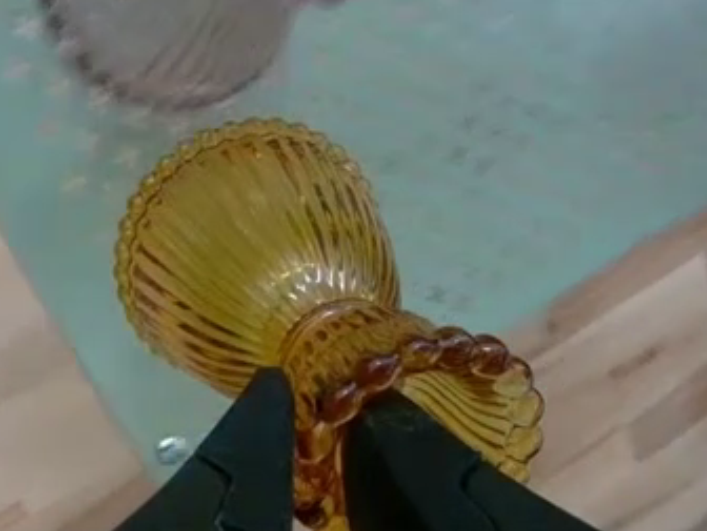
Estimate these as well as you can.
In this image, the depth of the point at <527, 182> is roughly 25 cm.
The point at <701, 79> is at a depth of 28 cm.
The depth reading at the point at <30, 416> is 32 cm.
